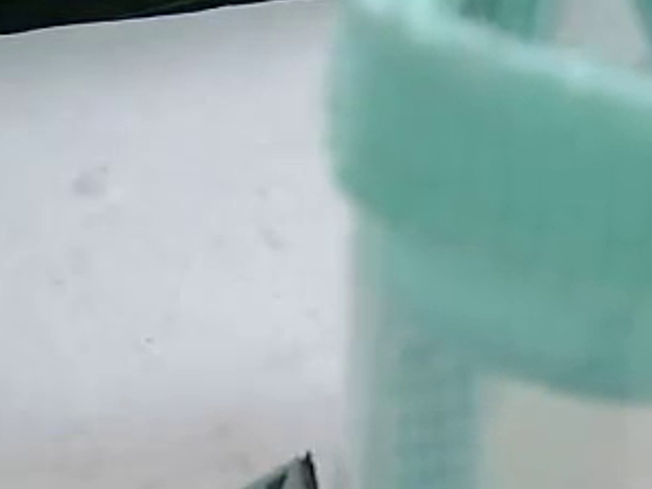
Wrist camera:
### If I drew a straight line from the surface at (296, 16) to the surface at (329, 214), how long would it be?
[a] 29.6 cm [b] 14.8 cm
b

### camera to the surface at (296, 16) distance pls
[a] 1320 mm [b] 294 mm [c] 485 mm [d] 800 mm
c

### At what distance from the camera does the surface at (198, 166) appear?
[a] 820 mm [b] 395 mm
b

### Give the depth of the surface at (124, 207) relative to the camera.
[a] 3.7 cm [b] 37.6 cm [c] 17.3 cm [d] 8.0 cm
b

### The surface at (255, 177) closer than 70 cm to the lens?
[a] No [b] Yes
b

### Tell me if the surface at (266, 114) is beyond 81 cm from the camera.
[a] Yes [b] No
b

